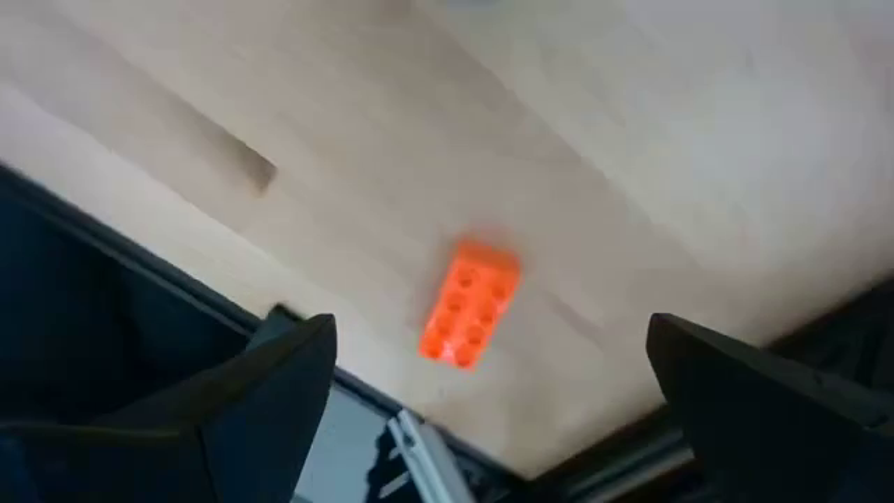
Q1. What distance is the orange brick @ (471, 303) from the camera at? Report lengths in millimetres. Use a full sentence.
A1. The orange brick @ (471, 303) is at a depth of 215 mm.

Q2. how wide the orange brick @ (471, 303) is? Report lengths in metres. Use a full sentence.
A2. The width across the orange brick @ (471, 303) works out to 0.032 m.

